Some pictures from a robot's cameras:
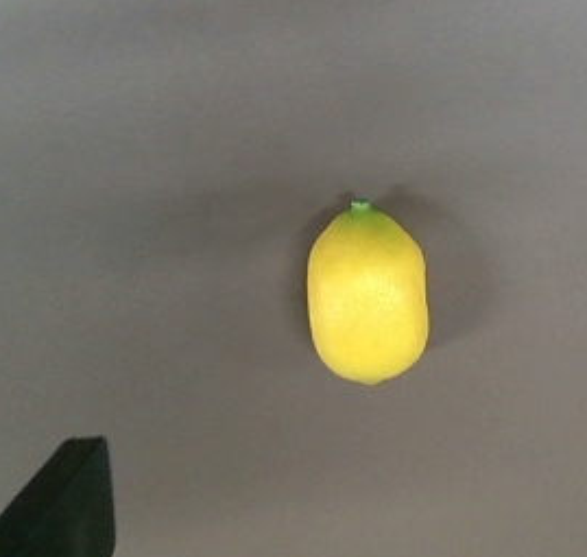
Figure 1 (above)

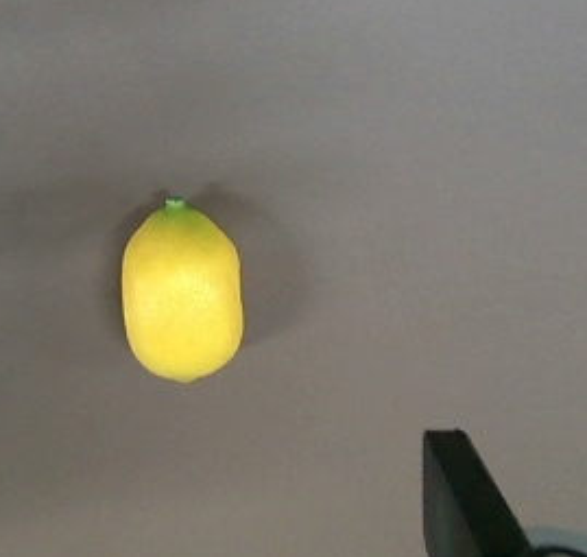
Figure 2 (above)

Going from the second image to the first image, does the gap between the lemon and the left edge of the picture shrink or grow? grow
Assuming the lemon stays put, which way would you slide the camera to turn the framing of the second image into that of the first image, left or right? left
